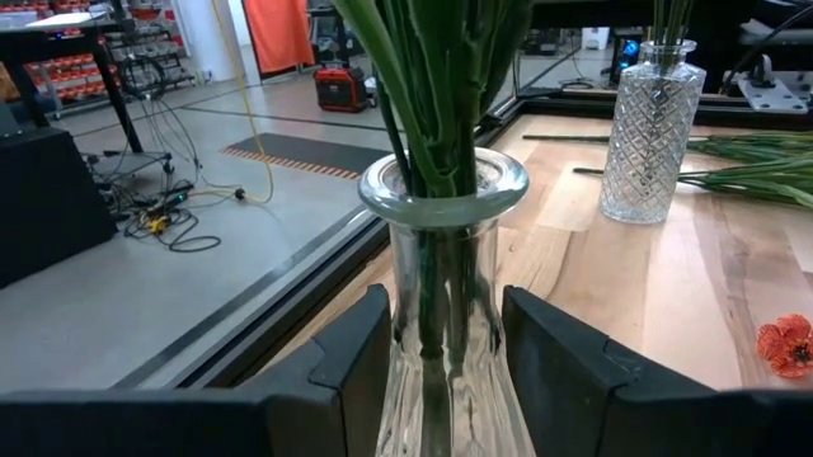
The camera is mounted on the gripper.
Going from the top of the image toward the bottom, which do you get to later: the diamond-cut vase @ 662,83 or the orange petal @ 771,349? the orange petal
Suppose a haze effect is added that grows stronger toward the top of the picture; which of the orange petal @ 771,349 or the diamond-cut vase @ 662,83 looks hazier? the diamond-cut vase
